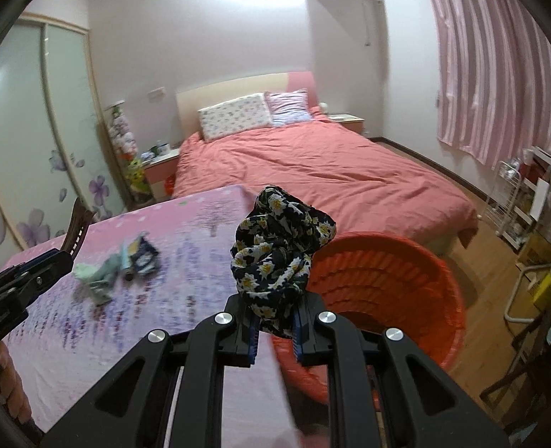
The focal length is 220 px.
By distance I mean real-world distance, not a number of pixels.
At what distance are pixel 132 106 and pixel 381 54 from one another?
123.67 inches

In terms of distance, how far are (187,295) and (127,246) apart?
0.634 feet

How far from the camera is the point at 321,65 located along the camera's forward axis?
2.036 m

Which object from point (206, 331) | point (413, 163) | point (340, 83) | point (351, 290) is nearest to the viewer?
point (206, 331)

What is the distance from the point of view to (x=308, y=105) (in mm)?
2162

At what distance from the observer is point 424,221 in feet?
2.352

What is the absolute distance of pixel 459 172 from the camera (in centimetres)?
173.2

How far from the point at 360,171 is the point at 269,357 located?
106.8 centimetres

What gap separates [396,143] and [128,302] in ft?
10.584

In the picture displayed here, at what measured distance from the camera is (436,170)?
2021mm

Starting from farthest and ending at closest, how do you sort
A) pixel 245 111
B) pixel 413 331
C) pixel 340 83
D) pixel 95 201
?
pixel 340 83 → pixel 245 111 → pixel 95 201 → pixel 413 331

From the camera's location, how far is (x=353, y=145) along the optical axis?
141.6 centimetres

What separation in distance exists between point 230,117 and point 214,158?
2.186 feet

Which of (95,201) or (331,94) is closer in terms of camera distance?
(95,201)

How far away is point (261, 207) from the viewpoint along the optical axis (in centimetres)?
11.5

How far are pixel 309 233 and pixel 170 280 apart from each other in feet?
0.930

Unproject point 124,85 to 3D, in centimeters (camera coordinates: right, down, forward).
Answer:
(-157.5, -143.4, 154.8)

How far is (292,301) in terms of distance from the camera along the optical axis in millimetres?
85

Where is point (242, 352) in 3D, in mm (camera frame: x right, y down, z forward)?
(-11, 42, 63)

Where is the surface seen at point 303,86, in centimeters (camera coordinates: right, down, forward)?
(30.3, -149.6, 205.8)

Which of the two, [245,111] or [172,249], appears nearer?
[172,249]

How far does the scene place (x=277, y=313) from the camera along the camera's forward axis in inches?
3.23

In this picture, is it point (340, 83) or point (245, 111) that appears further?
point (340, 83)
